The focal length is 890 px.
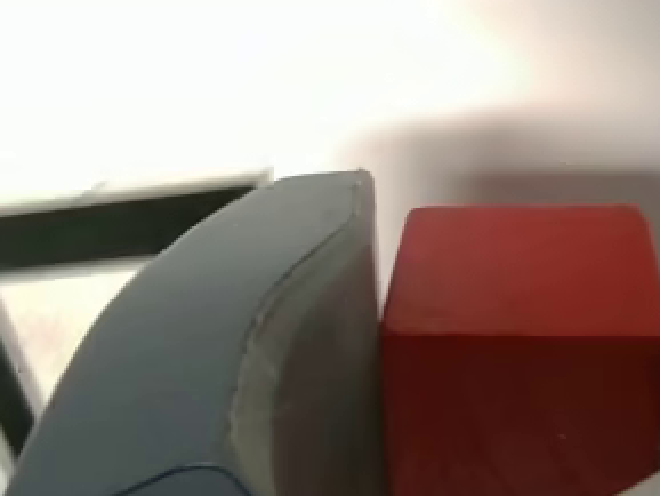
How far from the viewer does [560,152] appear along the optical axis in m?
0.184

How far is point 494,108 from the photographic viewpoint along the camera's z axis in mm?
183

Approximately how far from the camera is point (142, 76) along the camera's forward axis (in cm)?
19.5

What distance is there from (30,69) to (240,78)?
4.7cm

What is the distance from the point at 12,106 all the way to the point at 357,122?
0.257ft

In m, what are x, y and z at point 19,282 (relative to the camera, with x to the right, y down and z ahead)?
(-0.077, 0.009, 0.226)

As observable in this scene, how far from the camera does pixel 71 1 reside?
0.623 feet

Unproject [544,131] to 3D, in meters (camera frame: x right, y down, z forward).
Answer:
(0.045, -0.024, 0.183)

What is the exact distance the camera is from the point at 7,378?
0.243 m

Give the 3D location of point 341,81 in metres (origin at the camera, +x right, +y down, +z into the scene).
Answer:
(0.003, -0.035, 0.186)

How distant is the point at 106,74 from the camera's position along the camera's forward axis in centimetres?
19.6

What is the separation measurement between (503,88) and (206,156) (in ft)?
0.219

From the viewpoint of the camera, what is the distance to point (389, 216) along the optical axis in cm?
19.9

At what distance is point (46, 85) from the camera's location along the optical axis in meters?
0.200

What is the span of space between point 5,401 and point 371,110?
133 mm

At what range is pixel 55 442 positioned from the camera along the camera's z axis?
3.13 inches
